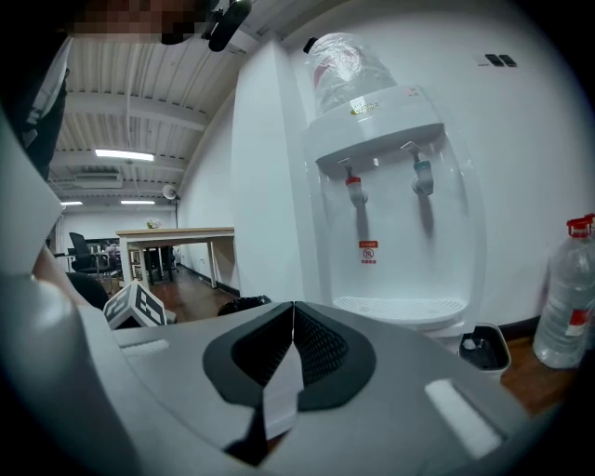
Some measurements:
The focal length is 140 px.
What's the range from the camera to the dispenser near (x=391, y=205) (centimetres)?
20.9
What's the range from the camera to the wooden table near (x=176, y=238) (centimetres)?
81.4
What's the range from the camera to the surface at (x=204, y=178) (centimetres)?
197.8
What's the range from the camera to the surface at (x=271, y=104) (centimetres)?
60.8
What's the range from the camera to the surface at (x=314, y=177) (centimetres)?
26.6
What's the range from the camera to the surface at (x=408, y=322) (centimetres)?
14.6
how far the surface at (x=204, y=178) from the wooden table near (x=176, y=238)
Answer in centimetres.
163.9
